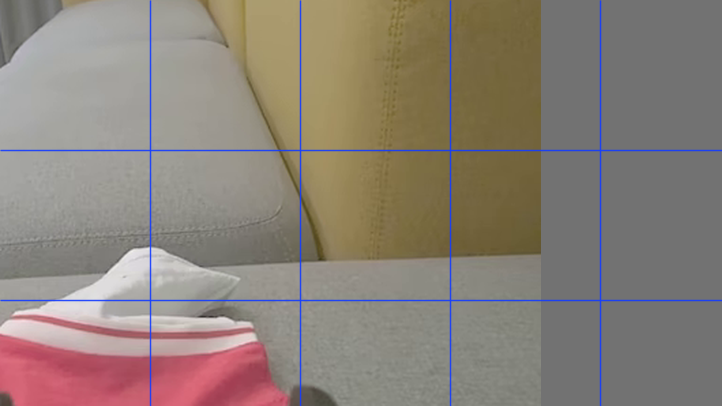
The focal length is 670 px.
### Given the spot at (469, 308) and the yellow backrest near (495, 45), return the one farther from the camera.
The yellow backrest near (495, 45).

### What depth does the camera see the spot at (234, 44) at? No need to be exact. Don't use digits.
One hundred eighty centimetres.

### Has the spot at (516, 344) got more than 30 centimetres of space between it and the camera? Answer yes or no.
Yes.

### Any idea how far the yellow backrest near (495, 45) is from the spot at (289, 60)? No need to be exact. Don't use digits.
Forty-one centimetres.

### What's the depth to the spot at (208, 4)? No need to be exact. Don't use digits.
Two hundred sixty-nine centimetres.

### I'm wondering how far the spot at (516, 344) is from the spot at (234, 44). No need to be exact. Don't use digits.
One hundred fifty-two centimetres.

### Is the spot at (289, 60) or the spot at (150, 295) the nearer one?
The spot at (150, 295).

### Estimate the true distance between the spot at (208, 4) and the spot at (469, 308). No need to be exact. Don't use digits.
Two hundred forty-three centimetres.

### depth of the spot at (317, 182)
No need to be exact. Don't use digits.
Seventy-five centimetres.

